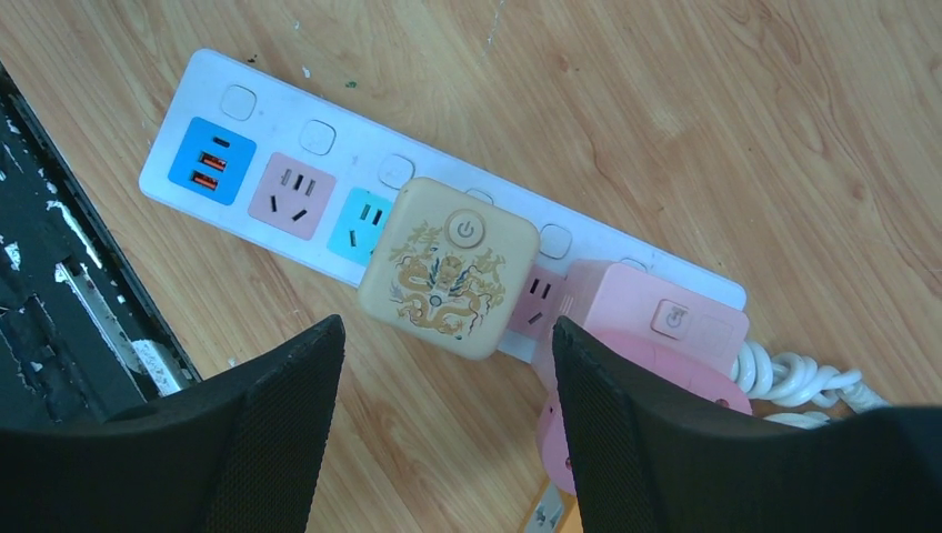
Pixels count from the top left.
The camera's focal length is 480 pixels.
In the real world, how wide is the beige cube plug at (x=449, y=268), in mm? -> 55
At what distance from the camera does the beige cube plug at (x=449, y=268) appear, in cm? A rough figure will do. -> 17
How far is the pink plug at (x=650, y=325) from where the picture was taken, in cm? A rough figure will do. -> 18
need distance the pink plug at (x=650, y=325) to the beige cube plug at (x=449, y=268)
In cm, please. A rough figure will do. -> 8
